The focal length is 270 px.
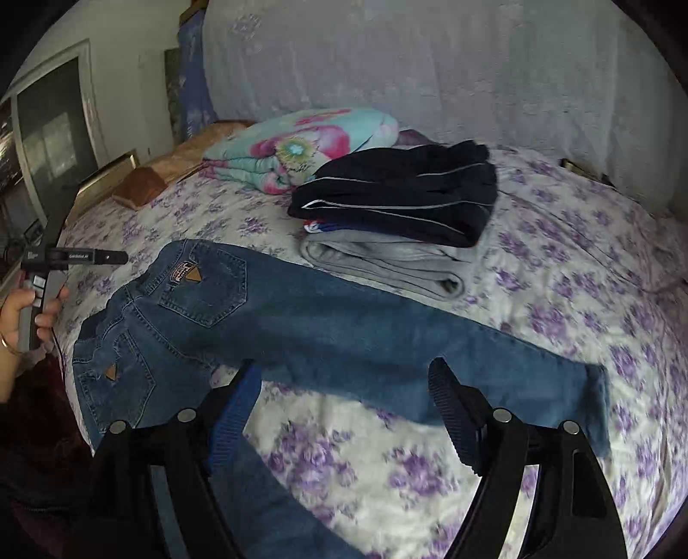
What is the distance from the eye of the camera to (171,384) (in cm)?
21.1

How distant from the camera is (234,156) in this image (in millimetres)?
542

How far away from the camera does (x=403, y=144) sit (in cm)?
68.0

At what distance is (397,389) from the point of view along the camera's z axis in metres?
0.23

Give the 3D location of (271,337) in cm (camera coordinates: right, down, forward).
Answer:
(-7.6, 4.5, 26.0)

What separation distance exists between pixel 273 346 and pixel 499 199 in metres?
0.50

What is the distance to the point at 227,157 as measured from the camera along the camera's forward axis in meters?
0.56

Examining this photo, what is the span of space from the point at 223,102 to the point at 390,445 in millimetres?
1317

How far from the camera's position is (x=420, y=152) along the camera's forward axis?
30.2 centimetres

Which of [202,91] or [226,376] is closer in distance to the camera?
[226,376]

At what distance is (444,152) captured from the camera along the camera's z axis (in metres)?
0.27

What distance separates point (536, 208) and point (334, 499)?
57.9 centimetres

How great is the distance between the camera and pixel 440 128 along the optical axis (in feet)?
1.98

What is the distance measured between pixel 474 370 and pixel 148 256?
1.773 feet

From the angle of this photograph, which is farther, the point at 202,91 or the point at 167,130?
the point at 167,130

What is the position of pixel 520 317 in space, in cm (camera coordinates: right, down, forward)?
(21.9, 3.1, 27.9)

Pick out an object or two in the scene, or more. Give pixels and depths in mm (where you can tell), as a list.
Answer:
- curtain (430, 65)
- flowered bedspread (387, 465): 182 mm

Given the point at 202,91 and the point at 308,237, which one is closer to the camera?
the point at 308,237
